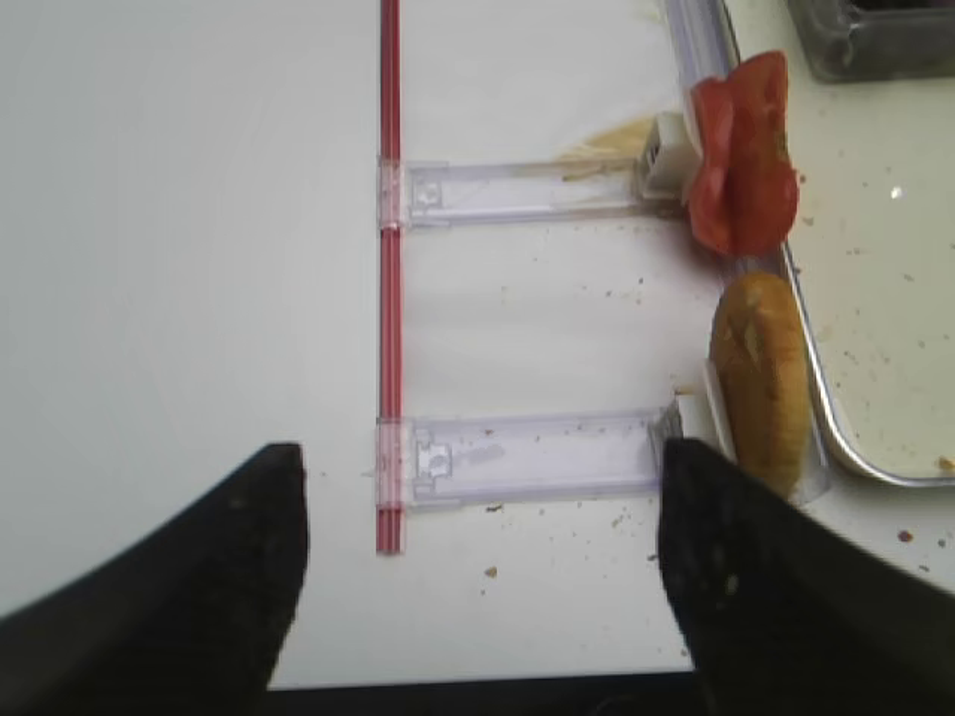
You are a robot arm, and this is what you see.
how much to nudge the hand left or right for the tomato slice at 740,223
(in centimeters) 11.9 to the right
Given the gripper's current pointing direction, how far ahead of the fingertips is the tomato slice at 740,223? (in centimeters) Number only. 22.1
